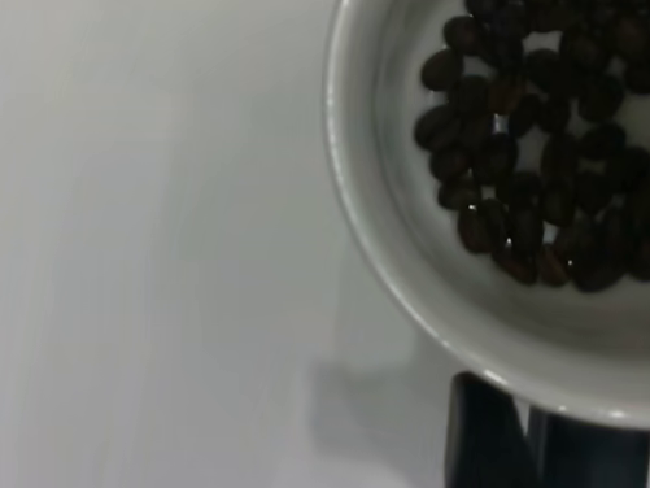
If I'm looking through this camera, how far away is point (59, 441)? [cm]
~24.9 cm

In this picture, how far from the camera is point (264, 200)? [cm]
~22.3 cm

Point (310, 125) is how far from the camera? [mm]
~216 mm

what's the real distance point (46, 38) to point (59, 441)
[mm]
~122 mm

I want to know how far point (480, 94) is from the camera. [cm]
~18.8 cm

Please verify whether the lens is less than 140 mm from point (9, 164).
no

